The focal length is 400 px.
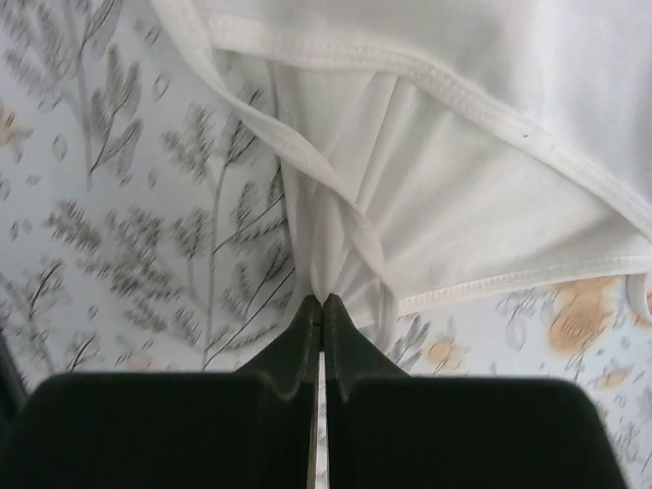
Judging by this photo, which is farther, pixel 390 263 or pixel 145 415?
pixel 390 263

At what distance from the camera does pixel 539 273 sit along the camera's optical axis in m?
0.168

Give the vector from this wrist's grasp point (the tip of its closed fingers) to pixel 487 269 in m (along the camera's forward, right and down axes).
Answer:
(0.015, 0.067, -0.011)

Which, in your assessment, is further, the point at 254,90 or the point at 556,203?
the point at 556,203

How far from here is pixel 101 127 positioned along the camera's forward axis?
0.119 metres

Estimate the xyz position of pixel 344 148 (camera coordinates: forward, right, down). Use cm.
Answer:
(13.4, 0.6, -3.4)

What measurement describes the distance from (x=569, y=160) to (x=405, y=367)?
0.108m

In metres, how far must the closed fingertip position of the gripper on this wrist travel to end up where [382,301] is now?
0.027

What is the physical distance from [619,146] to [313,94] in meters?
0.116

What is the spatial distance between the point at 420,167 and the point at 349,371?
0.087 metres

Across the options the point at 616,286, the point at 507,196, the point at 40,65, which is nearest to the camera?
the point at 40,65

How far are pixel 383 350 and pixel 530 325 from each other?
0.228 ft

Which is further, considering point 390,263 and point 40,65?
point 390,263

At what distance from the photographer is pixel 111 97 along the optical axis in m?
0.116

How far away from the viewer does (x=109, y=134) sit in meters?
0.120

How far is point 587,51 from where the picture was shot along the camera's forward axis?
0.131 metres

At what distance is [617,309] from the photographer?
0.186m

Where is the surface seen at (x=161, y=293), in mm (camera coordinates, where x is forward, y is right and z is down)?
(148, -61, 17)

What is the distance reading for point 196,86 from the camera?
117 mm

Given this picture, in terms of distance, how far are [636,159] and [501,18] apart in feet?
0.259

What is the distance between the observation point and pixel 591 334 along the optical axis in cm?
19.1

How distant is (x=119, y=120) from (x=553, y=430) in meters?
0.130

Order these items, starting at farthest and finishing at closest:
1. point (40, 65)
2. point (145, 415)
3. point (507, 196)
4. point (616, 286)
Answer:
1. point (616, 286)
2. point (507, 196)
3. point (40, 65)
4. point (145, 415)

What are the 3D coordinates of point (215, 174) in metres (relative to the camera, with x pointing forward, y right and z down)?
(0.130, -0.036, -0.024)

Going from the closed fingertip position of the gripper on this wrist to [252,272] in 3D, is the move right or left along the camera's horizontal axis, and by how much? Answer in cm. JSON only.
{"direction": "left", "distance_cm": 2.6}

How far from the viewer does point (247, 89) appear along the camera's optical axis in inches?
4.70

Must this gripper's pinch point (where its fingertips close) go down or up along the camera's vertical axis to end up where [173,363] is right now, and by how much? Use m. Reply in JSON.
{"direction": "down", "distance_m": 0.028}
